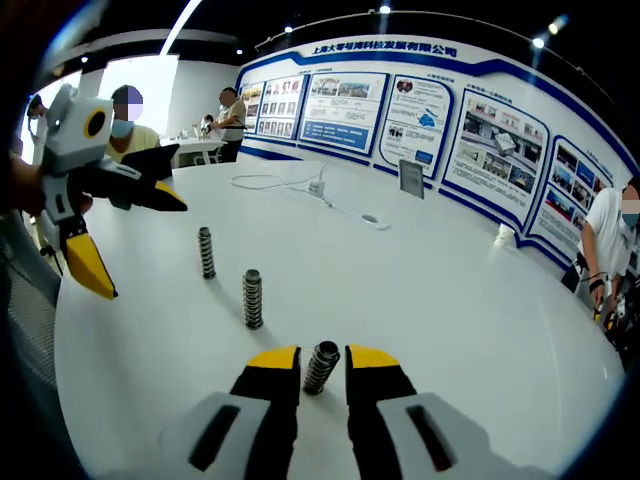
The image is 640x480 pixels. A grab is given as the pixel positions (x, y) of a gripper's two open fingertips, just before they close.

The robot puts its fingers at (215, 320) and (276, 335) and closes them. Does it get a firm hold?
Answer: No

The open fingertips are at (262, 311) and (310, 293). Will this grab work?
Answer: No

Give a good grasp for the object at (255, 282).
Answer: [[241, 319], [264, 288]]

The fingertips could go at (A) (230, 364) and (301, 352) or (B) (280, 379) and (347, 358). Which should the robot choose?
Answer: B

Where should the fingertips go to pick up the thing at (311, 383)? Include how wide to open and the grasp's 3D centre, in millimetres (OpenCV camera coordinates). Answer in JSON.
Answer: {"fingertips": [[291, 362], [344, 383]], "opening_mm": 37, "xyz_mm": [-4, 82, 119]}

